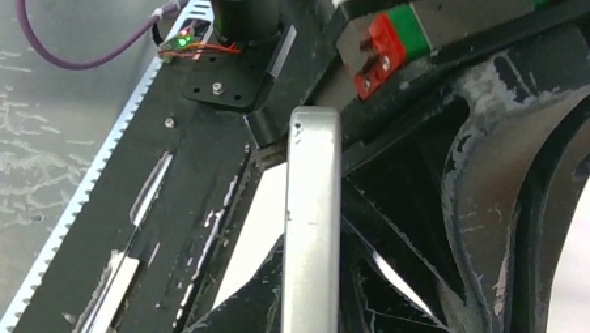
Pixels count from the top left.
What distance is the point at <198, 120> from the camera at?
51.2 cm
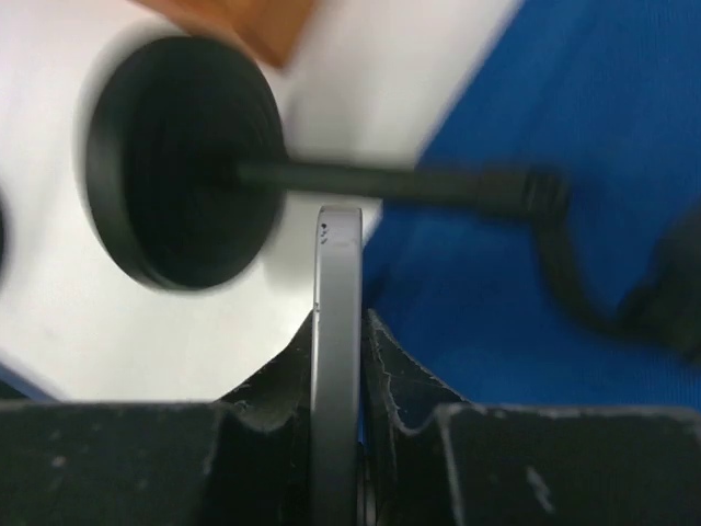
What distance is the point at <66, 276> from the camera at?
31.0 cm
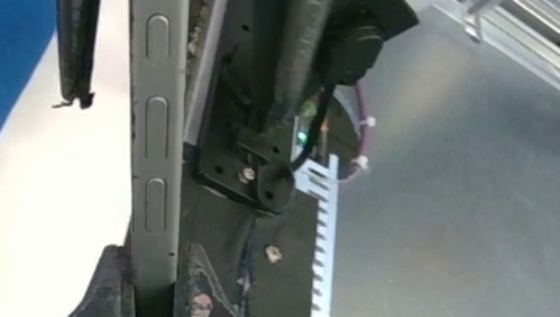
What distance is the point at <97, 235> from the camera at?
37.3 cm
